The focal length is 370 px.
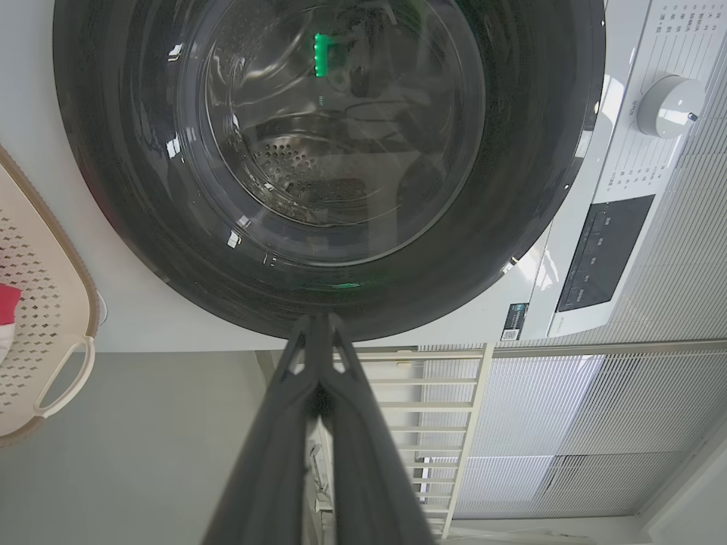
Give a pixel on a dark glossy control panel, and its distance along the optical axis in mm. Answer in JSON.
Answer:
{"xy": [601, 253], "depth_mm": 483}

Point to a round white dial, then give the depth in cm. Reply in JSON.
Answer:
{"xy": [671, 106], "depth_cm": 37.8}

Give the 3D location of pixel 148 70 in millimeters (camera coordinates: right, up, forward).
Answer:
(-192, 182, 304)

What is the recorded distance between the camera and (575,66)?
303mm

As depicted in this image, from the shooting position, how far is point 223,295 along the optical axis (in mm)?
418

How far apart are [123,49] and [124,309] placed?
32.6cm

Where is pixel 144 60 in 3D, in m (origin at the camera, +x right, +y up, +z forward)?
(-0.192, 0.187, 0.297)

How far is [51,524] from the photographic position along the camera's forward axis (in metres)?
0.502

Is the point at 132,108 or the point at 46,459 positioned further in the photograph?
the point at 46,459

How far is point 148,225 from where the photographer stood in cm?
36.2

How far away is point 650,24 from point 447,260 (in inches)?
10.96

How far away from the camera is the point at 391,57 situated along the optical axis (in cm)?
34.7

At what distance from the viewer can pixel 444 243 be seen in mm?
410

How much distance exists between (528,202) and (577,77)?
0.111 m

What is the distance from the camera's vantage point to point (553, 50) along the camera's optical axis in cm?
30.0

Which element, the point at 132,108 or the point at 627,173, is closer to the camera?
the point at 132,108

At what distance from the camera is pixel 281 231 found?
0.446 metres

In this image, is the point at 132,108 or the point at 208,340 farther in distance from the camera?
the point at 208,340

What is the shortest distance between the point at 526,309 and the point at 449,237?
181 millimetres
